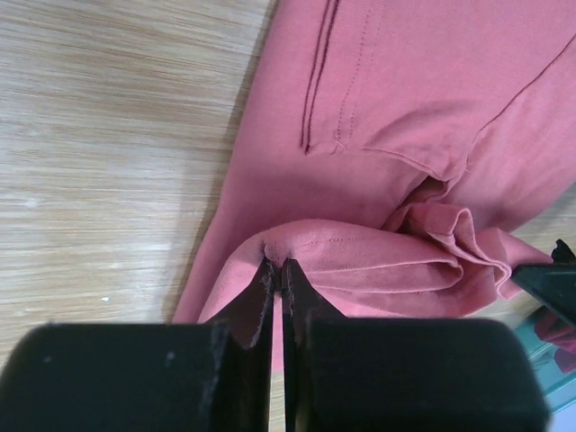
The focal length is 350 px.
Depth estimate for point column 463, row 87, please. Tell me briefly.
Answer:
The range from the camera to point column 463, row 87 is 0.168 metres.
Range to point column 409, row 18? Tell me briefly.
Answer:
Measured from the camera, point column 409, row 18 is 0.139 metres away.
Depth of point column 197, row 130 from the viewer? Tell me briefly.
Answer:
Relative to the camera, point column 197, row 130 sits at a depth of 0.149 metres.
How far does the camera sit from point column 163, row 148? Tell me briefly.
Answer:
Point column 163, row 148 has a depth from the camera of 0.149 metres.
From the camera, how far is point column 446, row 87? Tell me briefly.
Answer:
The depth of point column 446, row 87 is 0.165 metres.
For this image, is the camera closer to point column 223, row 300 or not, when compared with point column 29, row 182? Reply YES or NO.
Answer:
NO
